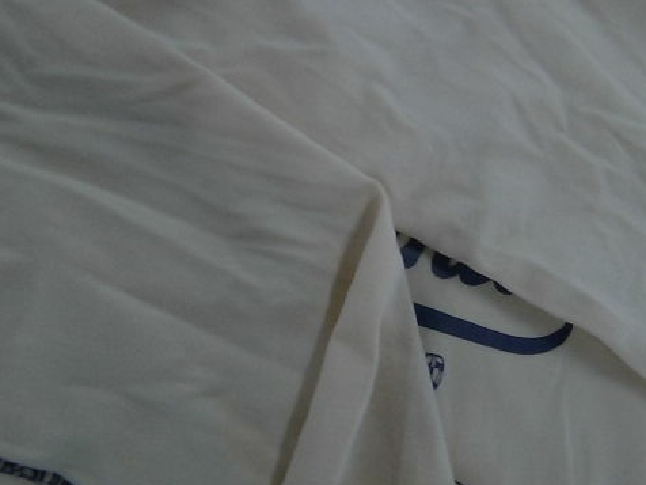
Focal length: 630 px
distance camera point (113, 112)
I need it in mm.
around 173 millimeters
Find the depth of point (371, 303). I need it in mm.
around 174 millimeters
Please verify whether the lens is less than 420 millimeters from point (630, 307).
yep
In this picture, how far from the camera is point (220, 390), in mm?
around 169 millimeters
